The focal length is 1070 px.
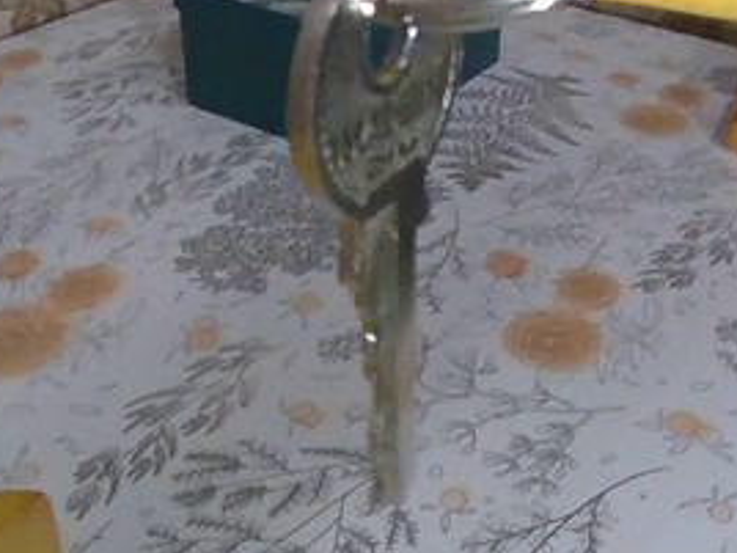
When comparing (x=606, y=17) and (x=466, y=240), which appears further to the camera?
(x=606, y=17)

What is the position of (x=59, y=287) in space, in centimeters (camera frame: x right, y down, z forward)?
(-13.5, 0.4, 47.7)

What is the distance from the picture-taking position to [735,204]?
53.0 cm

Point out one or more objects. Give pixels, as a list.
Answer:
- ring dangle keys (378,174)

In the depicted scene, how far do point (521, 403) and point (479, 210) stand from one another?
5.49 inches

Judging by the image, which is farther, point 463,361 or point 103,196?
point 103,196

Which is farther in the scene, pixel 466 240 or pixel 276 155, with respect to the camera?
pixel 276 155

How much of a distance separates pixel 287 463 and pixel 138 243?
0.16 metres

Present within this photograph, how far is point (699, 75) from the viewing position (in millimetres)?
657

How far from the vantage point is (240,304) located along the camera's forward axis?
1.530 ft

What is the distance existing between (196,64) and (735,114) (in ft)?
0.99

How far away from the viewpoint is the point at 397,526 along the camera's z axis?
36.5cm

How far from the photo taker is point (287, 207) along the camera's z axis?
0.53 metres

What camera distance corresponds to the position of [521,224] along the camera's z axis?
51.7cm

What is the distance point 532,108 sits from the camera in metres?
0.62

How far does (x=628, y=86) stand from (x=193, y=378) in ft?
1.15

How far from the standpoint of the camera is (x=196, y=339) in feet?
1.47

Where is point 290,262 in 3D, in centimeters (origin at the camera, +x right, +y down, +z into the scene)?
(-3.5, -0.7, 49.2)
